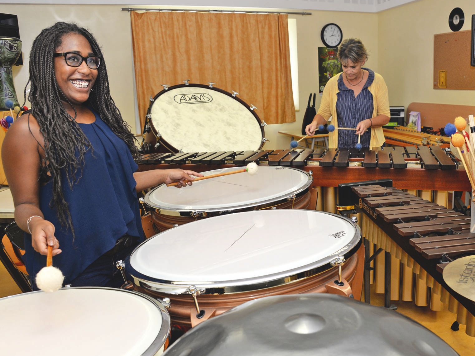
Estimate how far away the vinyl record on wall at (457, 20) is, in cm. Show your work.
Opposite edges: (456, 7), (456, 31)
Physical span ≈ 28.8 cm
Span in the image = 31 − 7 = 24 px
Focal length ≈ 420 px
Distance = focal length × physical span / span in the image = 420 × 28.8 / 24 = 504.0 cm
